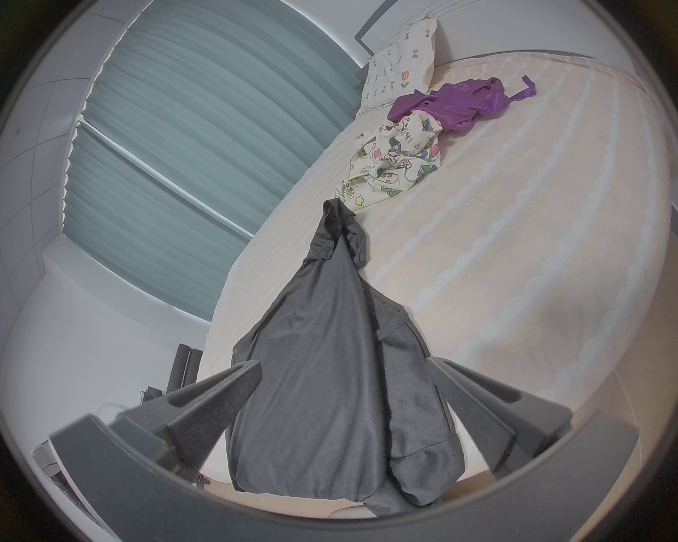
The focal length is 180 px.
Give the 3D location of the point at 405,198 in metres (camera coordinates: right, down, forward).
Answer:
(0.119, -0.129, 0.301)

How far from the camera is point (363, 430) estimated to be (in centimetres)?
15.7

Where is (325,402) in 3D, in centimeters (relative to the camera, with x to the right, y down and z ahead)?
(-1.8, 17.4, 21.1)

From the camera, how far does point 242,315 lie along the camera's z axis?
63.0 cm

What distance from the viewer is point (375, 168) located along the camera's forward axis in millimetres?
334

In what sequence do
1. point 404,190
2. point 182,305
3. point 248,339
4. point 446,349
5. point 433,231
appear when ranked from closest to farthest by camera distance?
point 446,349
point 433,231
point 404,190
point 248,339
point 182,305

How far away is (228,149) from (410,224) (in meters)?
1.647

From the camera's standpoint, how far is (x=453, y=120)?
0.796 feet

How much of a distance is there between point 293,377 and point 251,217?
65.85 inches

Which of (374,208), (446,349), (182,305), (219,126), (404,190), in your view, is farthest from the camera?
(182,305)

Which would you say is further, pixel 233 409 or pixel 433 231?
pixel 433 231

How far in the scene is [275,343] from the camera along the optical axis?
1.211 feet

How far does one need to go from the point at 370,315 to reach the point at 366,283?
56mm

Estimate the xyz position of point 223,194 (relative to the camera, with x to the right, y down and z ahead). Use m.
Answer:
(-1.030, -0.683, 1.399)

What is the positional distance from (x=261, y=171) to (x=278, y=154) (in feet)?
0.676

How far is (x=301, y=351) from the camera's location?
29.7 centimetres

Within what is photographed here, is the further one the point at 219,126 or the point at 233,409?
the point at 219,126

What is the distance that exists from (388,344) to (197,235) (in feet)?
6.710

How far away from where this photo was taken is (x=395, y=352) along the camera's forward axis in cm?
18.6

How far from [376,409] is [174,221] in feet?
7.023

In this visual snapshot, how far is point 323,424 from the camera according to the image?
0.194 meters

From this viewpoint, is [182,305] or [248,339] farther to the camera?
[182,305]

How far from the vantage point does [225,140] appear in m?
1.136
